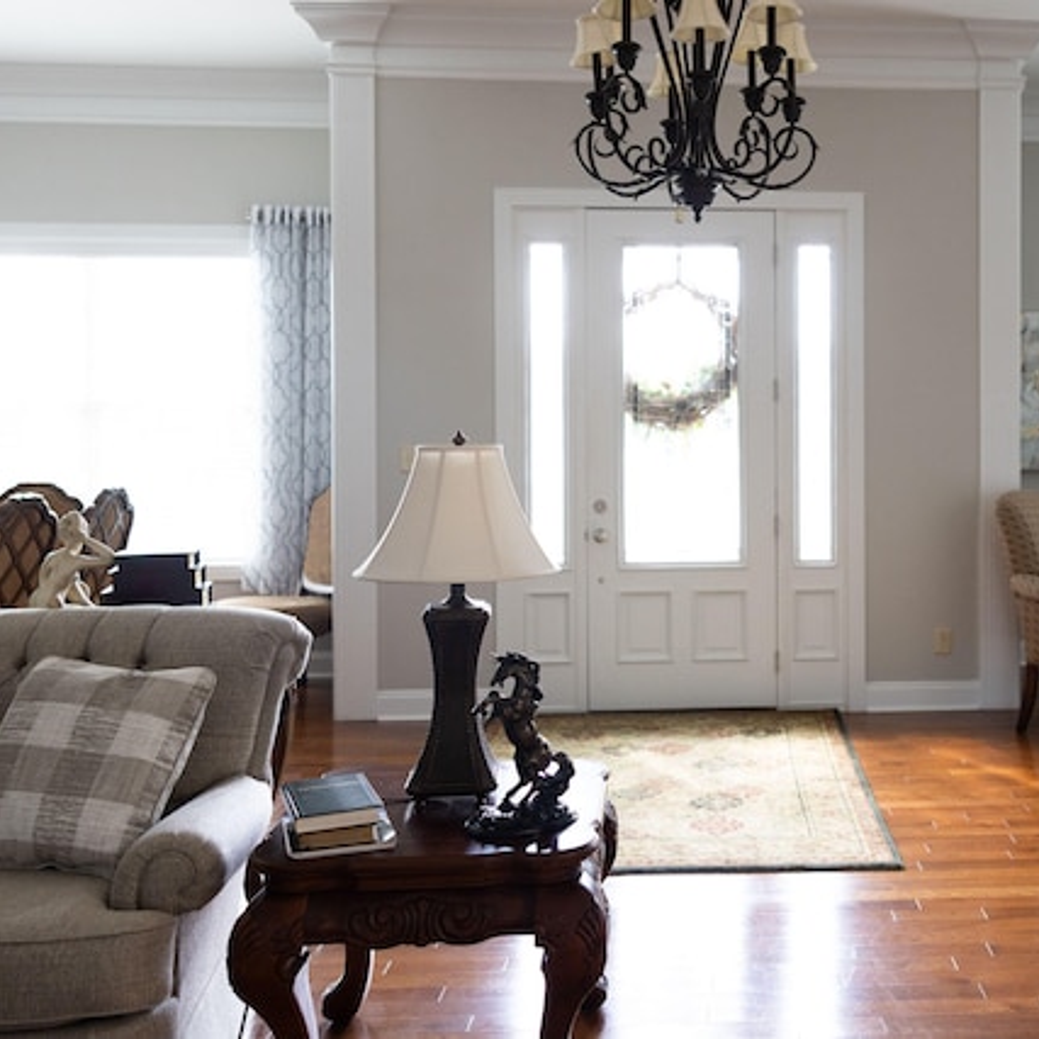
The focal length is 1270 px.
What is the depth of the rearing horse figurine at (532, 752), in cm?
221.5
